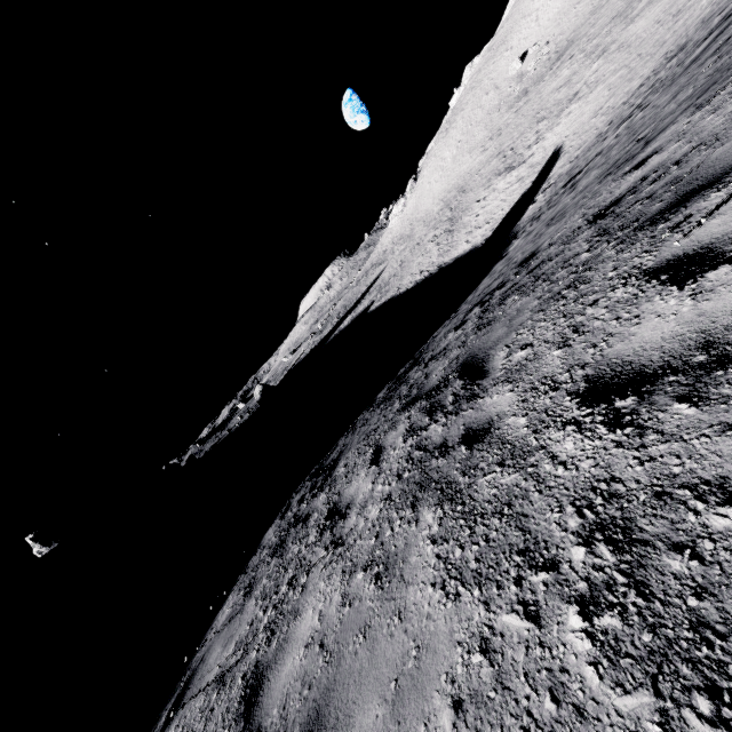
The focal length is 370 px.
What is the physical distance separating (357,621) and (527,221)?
75.8 ft

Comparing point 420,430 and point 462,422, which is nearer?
point 462,422

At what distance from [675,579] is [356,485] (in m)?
4.21

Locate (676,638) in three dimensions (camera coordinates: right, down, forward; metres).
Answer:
(1.06, 0.94, 1.25)

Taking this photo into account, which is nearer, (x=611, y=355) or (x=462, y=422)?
(x=611, y=355)

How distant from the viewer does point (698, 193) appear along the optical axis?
301 centimetres

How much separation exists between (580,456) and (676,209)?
251 centimetres

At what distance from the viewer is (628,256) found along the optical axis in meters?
3.22

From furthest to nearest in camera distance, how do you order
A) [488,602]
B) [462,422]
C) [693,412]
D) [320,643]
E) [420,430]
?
[420,430] → [462,422] → [320,643] → [488,602] → [693,412]

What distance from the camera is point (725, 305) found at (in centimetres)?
201

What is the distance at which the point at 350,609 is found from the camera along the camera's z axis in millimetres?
2988

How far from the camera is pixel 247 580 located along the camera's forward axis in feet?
21.4

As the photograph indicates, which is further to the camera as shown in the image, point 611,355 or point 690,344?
point 611,355

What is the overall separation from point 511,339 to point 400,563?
2.67 m

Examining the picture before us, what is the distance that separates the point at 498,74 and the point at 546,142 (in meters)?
39.3

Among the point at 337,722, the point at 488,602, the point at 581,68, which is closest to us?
the point at 488,602

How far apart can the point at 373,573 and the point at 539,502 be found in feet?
5.34

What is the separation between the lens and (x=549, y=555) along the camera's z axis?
1.88 m

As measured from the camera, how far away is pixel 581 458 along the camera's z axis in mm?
2162

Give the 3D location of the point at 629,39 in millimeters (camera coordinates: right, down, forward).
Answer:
(18402, -22793, 25547)

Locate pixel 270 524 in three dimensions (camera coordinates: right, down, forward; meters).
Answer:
(-2.32, 3.84, 8.88)

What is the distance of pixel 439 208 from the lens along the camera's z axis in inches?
2315

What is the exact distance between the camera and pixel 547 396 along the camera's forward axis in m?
2.87
